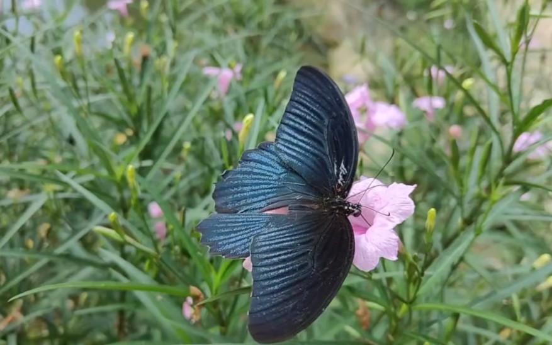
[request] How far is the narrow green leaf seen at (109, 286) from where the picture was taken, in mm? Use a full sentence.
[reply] The narrow green leaf seen at (109, 286) lies at roughly 368 millimeters from the camera.
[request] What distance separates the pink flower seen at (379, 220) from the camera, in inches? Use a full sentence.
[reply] The pink flower seen at (379, 220) appears at a camera distance of 14.4 inches.
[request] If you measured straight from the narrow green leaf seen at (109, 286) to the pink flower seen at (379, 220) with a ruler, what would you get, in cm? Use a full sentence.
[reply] The narrow green leaf seen at (109, 286) and the pink flower seen at (379, 220) sit about 12.3 centimeters from each other.
